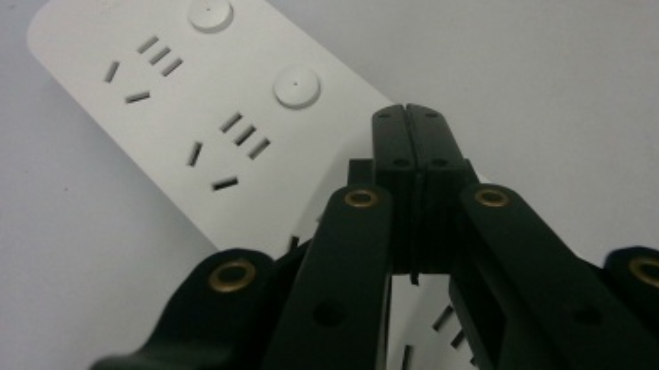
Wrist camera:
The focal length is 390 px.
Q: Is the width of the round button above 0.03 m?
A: No
